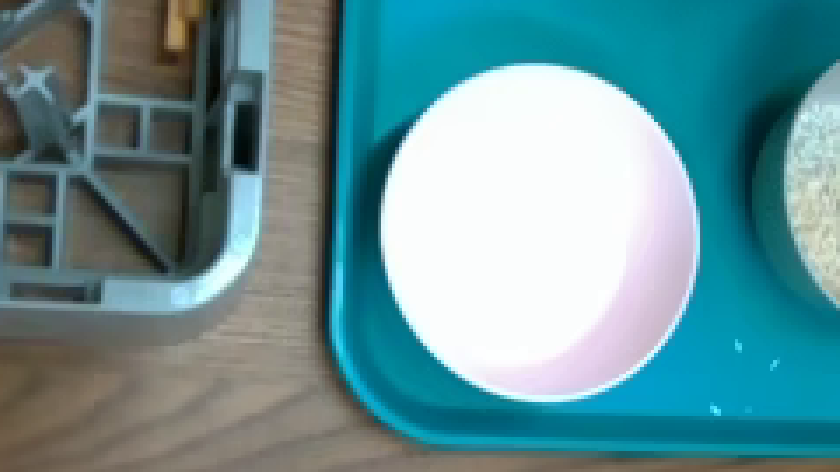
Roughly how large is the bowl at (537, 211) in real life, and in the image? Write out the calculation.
True size ~ 12.1 cm
Edge pixels: (540, 64), (540, 400)
Size in the image = 400 - 64 = 336 px
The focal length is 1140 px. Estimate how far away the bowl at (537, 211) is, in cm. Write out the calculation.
Depth = focal length * true size / size in the image = 1140 * 12.1 / 336 = 41.1 cm
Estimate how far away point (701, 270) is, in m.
0.479
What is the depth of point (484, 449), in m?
0.445
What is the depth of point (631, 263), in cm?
43.6
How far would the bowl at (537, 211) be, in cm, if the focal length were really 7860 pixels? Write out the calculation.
Depth = focal length * true size / size in the image = 7860 * 12.1 / 336 = 283.1 cm
